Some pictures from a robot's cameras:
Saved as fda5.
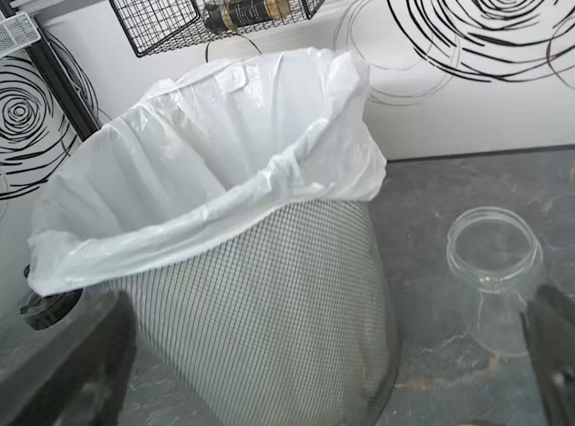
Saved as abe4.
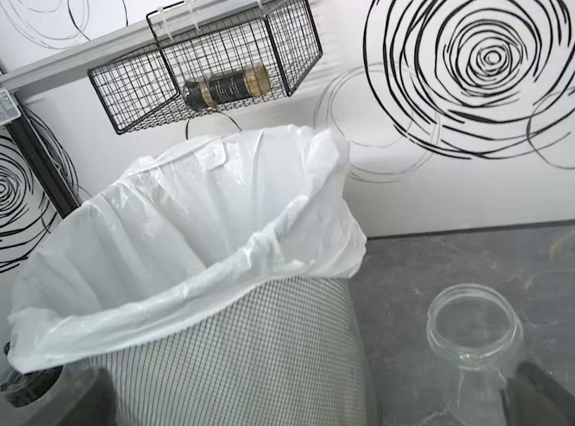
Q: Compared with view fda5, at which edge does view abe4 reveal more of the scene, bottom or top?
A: Top
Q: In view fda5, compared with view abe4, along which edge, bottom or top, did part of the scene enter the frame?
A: Bottom
